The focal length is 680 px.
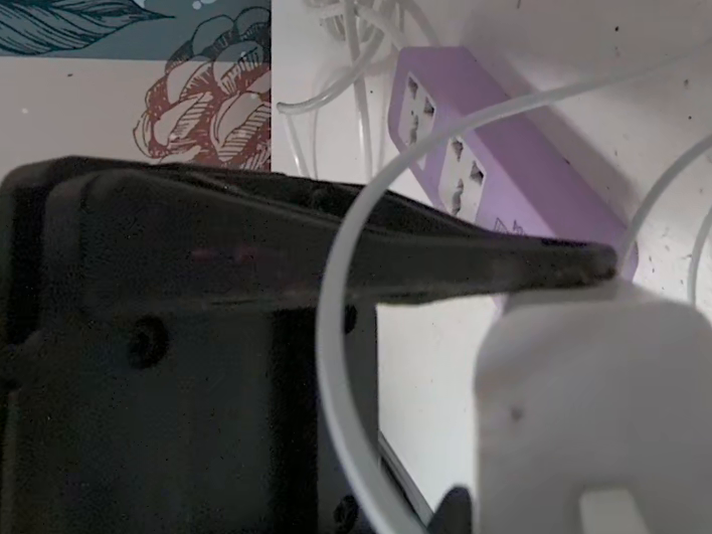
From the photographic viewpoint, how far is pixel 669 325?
0.070 m

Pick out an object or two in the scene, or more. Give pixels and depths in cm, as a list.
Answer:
- purple power strip (498, 156): 25.9 cm
- white plug (596, 407): 7.3 cm

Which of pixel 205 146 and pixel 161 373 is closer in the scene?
pixel 161 373

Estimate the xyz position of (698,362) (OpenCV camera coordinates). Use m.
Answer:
(0.037, 0.011, 0.069)

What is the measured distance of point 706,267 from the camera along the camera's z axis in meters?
0.198

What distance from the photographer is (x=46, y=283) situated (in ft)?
0.447

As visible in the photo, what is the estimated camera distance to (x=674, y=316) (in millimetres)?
70

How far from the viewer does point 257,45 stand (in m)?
0.747

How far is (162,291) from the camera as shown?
123 millimetres

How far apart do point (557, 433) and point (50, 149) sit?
72.9 cm

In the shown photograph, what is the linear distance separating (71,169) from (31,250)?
1.4 centimetres

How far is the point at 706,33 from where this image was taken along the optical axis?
0.182 m

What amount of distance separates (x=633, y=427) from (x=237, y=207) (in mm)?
71

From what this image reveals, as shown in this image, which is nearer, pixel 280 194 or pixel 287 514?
pixel 280 194

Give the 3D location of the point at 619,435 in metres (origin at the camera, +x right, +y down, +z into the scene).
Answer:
(0.028, 0.017, 0.072)

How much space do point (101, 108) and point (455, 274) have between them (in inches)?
27.06

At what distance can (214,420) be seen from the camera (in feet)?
0.484
